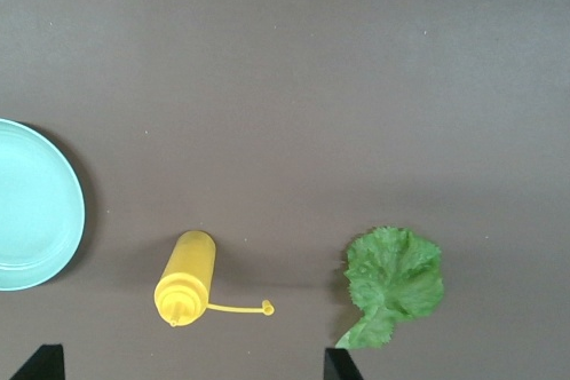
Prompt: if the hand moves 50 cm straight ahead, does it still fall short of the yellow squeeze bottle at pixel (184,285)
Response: no

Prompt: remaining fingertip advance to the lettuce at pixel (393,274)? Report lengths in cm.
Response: 34.3

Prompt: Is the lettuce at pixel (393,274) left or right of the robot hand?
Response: right

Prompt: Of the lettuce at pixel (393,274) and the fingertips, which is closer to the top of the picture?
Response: the lettuce at pixel (393,274)

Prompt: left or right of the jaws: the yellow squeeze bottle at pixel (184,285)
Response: left

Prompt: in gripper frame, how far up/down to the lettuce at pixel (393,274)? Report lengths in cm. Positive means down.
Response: 7.1

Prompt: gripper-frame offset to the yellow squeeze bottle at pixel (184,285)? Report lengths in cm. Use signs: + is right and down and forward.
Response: (-2.3, 4.0, 20.7)

